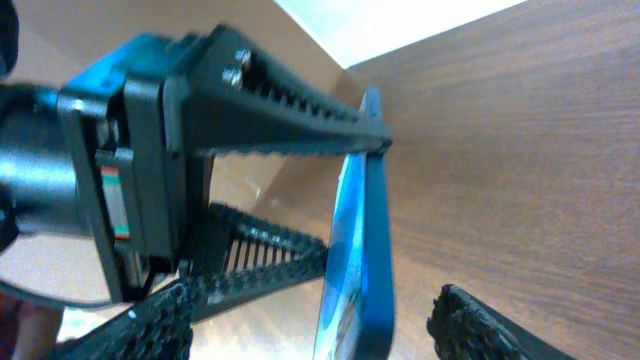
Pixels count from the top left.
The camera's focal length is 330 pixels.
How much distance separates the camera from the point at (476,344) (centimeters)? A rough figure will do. Depth: 7 cm.
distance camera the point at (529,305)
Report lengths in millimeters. 254 mm, roughly.
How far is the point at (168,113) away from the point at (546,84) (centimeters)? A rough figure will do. Approximately 42 cm.
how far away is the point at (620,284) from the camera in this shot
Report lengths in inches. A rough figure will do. About 9 in.
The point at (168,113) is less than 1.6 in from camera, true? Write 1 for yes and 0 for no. 0
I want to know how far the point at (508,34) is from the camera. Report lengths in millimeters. The camera is 468 mm from the point at (508,34).
